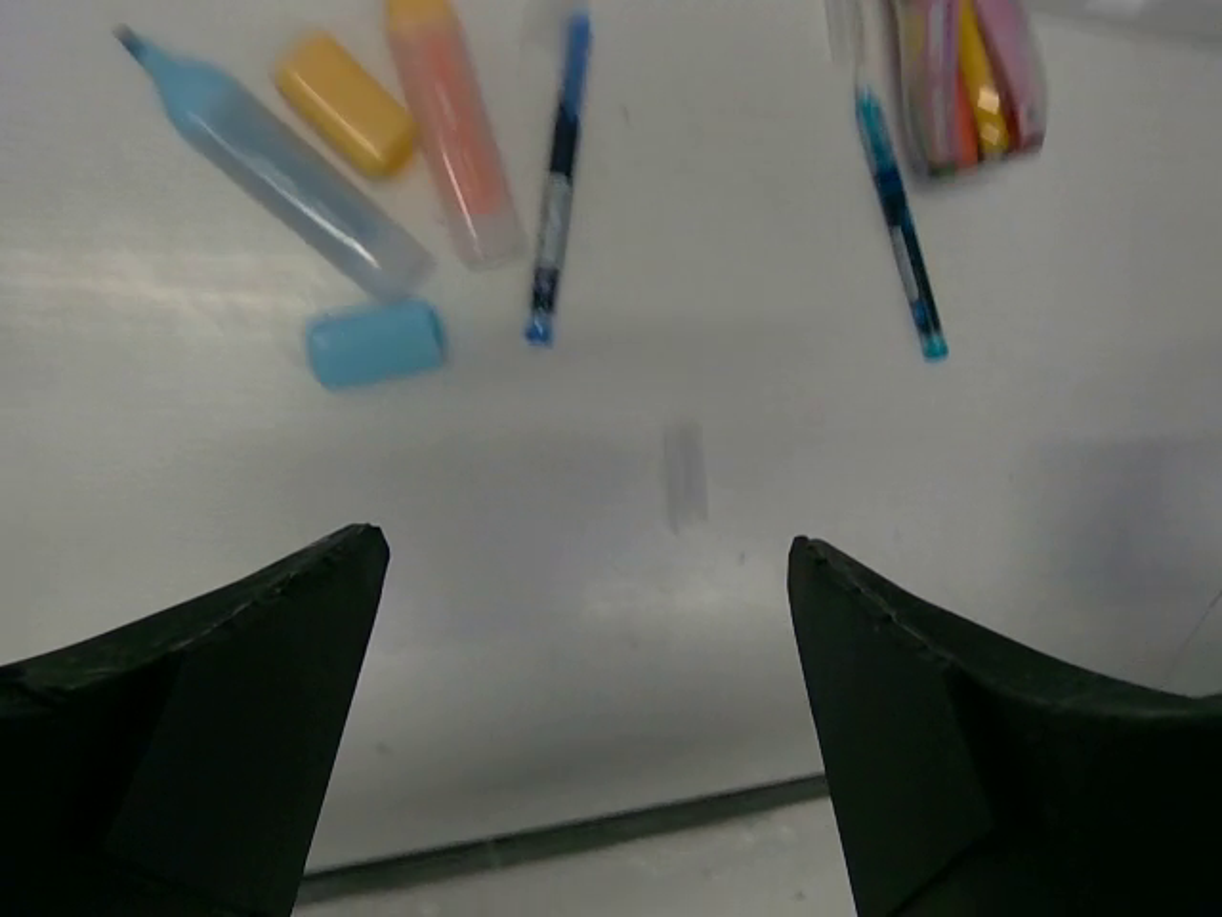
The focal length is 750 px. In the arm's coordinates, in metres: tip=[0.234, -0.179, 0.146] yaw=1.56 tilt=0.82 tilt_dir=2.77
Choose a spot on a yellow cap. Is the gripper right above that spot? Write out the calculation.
Yellow cap: at (325, 85)
Where the gripper would land: (466, 467)
Error right in the picture ≈ -0.044 m
Error up in the picture ≈ 0.122 m
Picture right, in the arm's axes = (cos(yaw), sin(yaw)) = (cos(1.56), sin(1.56)) = (0.011, 1.000)
Picture up, in the arm's axes = (-sin(yaw), cos(yaw)) = (-1.000, 0.011)
Move = error right * picture right + error up * picture up = -0.044 * (0.011, 1.000) + 0.122 * (-1.000, 0.011) = (-0.122, -0.043) m
New position = tip + move = (0.234, -0.179) + (-0.122, -0.043) = (0.112, -0.222) m
Distance to move = sqrt((-0.122)^2 + (-0.043)^2) = 0.129 m
Lined up (within 0.02 m)? 0.129 >= 0.02, so no
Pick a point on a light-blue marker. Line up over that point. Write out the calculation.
Light-blue marker: at (214, 113)
Where the gripper would land: (466, 467)
Error right in the picture ≈ -0.075 m
Error up in the picture ≈ 0.111 m
Picture right, in the arm's axes = (cos(yaw), sin(yaw)) = (cos(1.56), sin(1.56)) = (0.011, 1.000)
Picture up, in the arm's axes = (-sin(yaw), cos(yaw)) = (-1.000, 0.011)
Move = error right * picture right + error up * picture up = -0.075 * (0.011, 1.000) + 0.111 * (-1.000, 0.011) = (-0.112, -0.074) m
New position = tip + move = (0.234, -0.179) + (-0.112, -0.074) = (0.122, -0.253) m
Distance to move = sqrt((-0.112)^2 + (-0.074)^2) = 0.134 m
Lined up to begin with (within 0.02 m)? 0.134 >= 0.02, so no
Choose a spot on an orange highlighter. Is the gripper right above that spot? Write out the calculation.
Orange highlighter: at (430, 52)
Where the gripper would land: (466, 467)
Error right in the picture ≈ -0.012 m
Error up in the picture ≈ 0.136 m
Picture right, in the arm's axes = (cos(yaw), sin(yaw)) = (cos(1.56), sin(1.56)) = (0.011, 1.000)
Picture up, in the arm's axes = (-sin(yaw), cos(yaw)) = (-1.000, 0.011)
Move = error right * picture right + error up * picture up = -0.012 * (0.011, 1.000) + 0.136 * (-1.000, 0.011) = (-0.136, -0.011) m
New position = tip + move = (0.234, -0.179) + (-0.136, -0.011) = (0.098, -0.190) m
Distance to move = sqrt((-0.136)^2 + (-0.011)^2) = 0.136 m
Lined up (within 0.02 m)? 0.136 >= 0.02, so no
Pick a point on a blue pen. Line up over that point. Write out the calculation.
Blue pen: at (871, 125)
Where the gripper would land: (466, 467)
Error right in the picture ≈ 0.163 m
Error up in the picture ≈ 0.135 m
Picture right, in the arm's axes = (cos(yaw), sin(yaw)) = (cos(1.56), sin(1.56)) = (0.011, 1.000)
Picture up, in the arm's axes = (-sin(yaw), cos(yaw)) = (-1.000, 0.011)
Move = error right * picture right + error up * picture up = 0.163 * (0.011, 1.000) + 0.135 * (-1.000, 0.011) = (-0.133, 0.164) m
New position = tip + move = (0.234, -0.179) + (-0.133, 0.164) = (0.101, -0.015) m
Distance to move = sqrt((-0.133)^2 + 0.164^2) = 0.211 m
Lined up to begin with (within 0.02 m)? 0.211 >= 0.02, so no
